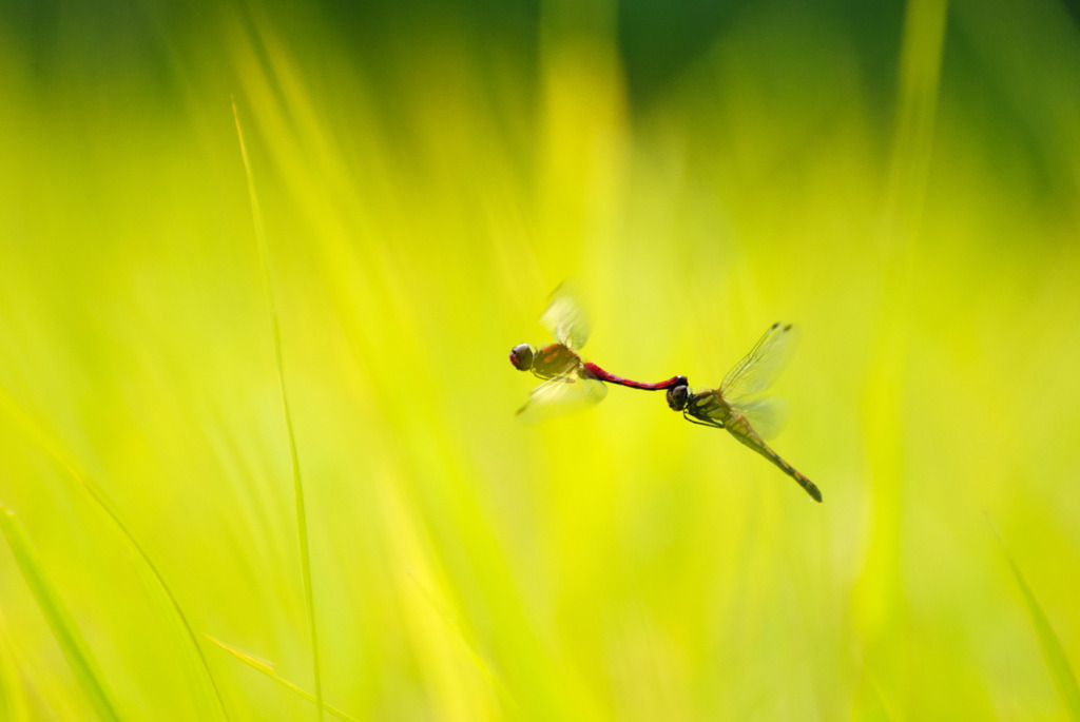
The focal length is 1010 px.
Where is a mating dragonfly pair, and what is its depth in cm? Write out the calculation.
Pixel: (680, 397)
Opposite edges: (509, 352), (782, 408)
Size in pixels = √((782 - 509)² + (408 - 352)²) = 279 px
True size ≈ 6.0 cm
Depth = focal length · true size / size in pixels = 1010 · 6.0 / 279 = 21.7 cm
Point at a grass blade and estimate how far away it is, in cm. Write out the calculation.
Pixel: (288, 420)
Opposite edges: (232, 104), (319, 718)
Size in pixels = √((319 - 232)² + (718 - 104)²) = 620 px
True size ≈ 10.5 cm
Depth = focal length · true size / size in pixels = 1010 · 10.5 / 620 = 17.1 cm
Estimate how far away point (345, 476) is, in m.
0.296
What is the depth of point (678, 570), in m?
0.260
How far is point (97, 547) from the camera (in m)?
0.242
